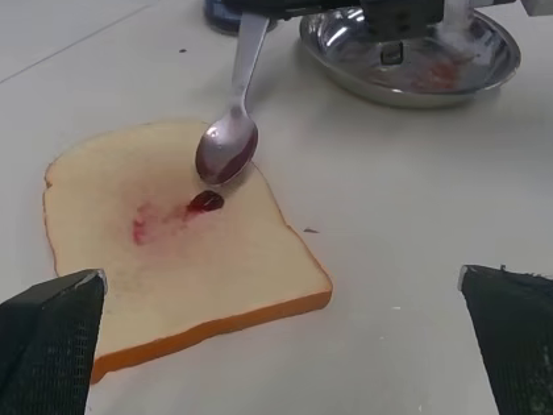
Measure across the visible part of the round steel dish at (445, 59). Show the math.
Real size ≈ 13.2 cm
Endpoints: (312, 55), (519, 62)
Size in pixels = sqrt((519 - 312)^2 + (62 - 55)^2) = 207 px
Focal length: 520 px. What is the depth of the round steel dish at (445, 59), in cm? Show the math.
Depth = focal length * real size / size in pixels = 520 * 13.2 / 207 = 33.2 cm
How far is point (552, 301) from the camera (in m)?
0.077
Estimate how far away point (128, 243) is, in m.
0.247
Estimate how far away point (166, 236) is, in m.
0.251
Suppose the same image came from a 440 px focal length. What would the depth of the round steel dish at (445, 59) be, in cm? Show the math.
Depth = focal length * real size / size in pixels = 440 * 13.2 / 207 = 28.1 cm
